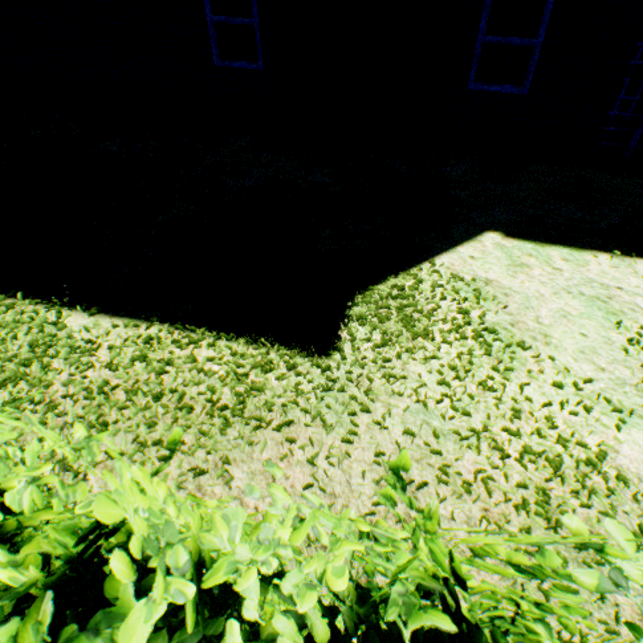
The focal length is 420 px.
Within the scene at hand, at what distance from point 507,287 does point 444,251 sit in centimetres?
96

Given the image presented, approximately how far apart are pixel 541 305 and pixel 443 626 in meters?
4.63

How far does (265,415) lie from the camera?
3901 millimetres

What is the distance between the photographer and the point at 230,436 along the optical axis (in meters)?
3.81

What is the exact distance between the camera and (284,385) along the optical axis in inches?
163

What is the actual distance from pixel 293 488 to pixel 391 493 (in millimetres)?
1555

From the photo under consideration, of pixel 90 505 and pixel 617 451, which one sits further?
pixel 617 451

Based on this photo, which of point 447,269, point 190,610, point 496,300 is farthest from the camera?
point 447,269

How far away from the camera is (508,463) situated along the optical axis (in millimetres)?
3566

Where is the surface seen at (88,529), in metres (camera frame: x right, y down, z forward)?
(-0.63, 0.56, 1.24)

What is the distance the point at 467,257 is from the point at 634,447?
9.23ft

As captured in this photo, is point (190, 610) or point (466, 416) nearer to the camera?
point (190, 610)

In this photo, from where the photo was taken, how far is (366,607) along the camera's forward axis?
1.30 m

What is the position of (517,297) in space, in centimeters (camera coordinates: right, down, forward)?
(237, -29, 497)

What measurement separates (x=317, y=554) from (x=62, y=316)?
4.69 metres

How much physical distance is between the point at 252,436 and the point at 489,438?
2.07 meters

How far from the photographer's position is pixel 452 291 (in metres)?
5.00

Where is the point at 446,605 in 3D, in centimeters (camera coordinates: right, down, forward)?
(35, 78, 122)

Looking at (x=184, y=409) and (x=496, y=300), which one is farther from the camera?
(x=496, y=300)

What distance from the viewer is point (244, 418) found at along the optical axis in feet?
12.9

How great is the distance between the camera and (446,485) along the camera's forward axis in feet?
11.3

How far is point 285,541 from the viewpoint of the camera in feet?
4.17

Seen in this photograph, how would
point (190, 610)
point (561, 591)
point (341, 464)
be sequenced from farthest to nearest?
point (341, 464) > point (561, 591) > point (190, 610)
